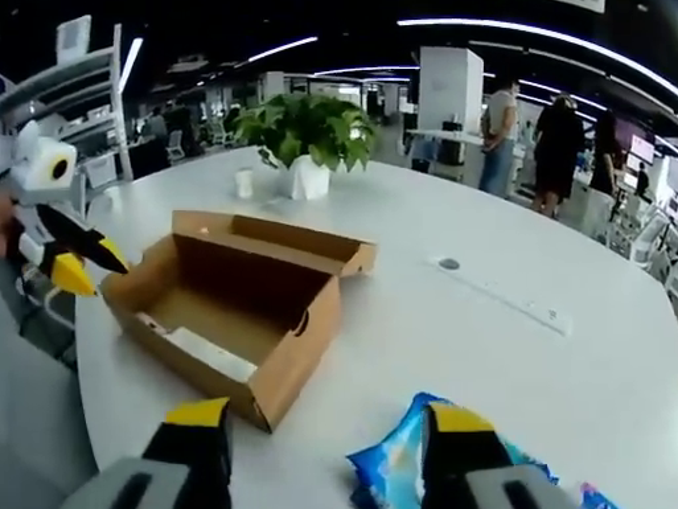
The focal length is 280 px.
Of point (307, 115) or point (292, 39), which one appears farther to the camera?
point (292, 39)

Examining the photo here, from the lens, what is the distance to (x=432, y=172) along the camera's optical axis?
3.95 meters

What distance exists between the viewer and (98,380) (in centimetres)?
23.3

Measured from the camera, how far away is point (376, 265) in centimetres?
47.8

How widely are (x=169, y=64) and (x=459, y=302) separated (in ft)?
20.79

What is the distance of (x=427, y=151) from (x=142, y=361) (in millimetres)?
4500

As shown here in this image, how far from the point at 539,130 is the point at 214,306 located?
284.6 cm

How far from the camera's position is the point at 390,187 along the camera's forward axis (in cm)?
89.1

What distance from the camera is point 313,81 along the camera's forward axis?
5.80 m

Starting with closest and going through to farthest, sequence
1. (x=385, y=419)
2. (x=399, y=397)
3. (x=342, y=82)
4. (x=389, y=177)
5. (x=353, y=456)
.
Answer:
(x=353, y=456) < (x=385, y=419) < (x=399, y=397) < (x=389, y=177) < (x=342, y=82)

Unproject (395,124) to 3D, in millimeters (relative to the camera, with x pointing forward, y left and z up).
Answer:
(5651, -1275, 2893)

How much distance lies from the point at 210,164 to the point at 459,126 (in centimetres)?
495.9

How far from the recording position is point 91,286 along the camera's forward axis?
6.49 inches

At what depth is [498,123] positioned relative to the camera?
209.9 cm

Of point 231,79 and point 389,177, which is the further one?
point 231,79

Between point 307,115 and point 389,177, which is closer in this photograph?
point 307,115

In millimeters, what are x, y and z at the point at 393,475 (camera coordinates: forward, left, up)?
(157, -43, -163)

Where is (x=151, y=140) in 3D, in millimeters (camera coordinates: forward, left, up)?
(2186, 1869, 1199)

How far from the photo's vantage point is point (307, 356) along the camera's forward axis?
0.26 metres

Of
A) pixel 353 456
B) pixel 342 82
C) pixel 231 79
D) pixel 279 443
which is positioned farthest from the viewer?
pixel 342 82

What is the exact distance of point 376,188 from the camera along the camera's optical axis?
869mm

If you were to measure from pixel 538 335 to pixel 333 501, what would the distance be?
1.155 feet

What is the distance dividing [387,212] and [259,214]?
12.64 inches
